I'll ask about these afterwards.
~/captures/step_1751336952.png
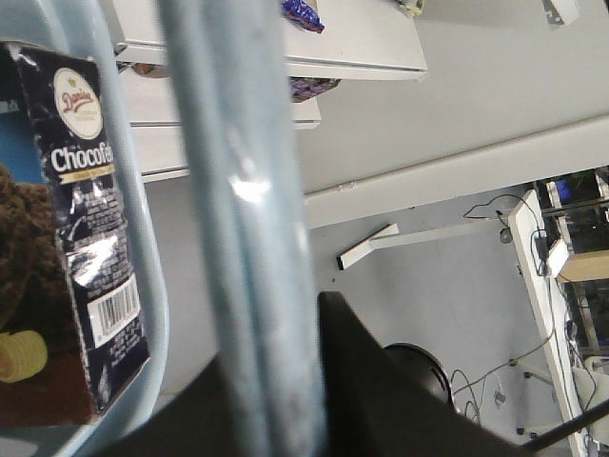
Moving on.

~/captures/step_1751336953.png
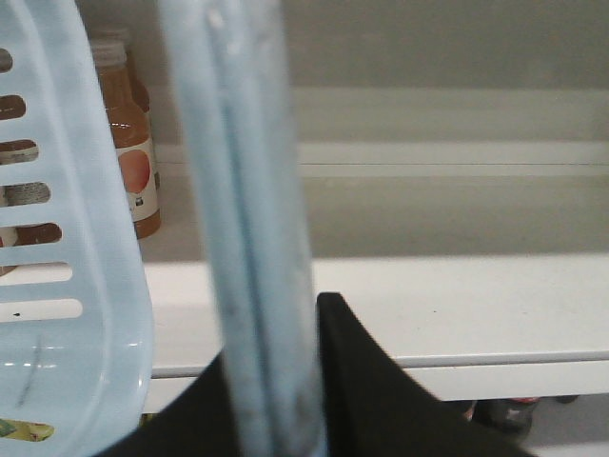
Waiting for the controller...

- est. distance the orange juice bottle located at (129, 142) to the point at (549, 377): 0.416 metres
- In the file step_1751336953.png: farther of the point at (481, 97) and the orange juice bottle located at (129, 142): The point at (481, 97)
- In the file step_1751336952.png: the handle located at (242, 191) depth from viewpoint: 0.055 metres
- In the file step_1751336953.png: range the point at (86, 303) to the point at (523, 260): 0.429 metres
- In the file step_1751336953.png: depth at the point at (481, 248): 0.502 metres
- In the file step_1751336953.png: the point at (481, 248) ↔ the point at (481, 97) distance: 0.228 metres
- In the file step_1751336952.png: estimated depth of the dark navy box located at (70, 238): 0.177 metres
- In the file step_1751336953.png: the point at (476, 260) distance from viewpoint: 0.483 metres
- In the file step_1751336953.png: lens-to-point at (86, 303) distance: 0.202 metres
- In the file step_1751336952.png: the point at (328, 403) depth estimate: 0.084 metres
